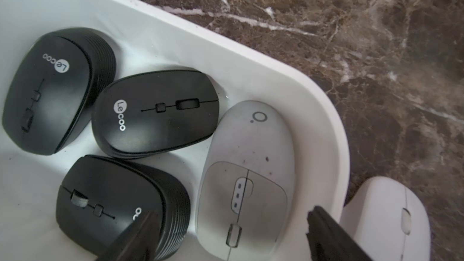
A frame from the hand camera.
Operator: do i go right to grab the shallow white plastic storage box at (6, 242)?
Robot: no
Operator: how far is the smooth white mouse at (385, 221) in front of gripper along the direction its pointing
Robot: 0.028m
Operator: What side-to-side motion aligns the claw with the slim mouse at (247, 180)?
Robot: right: 0.010m
Operator: What's the distance from the claw tips to the black mice at (66, 70)?
Robot: 0.149m
Operator: Tell me whether the smooth white mouse at (385, 221) is left or right of the end effector.
Robot: right
Operator: Before grasping, in my camera's picture, do I need to go up or down to point straight at the smooth white mouse at (385, 221)?
Robot: down
Operator: In the eye-in-hand camera, how far vertically is the shallow white plastic storage box at (6, 242) from the gripper's approach line?
Robot: down: 0.042m
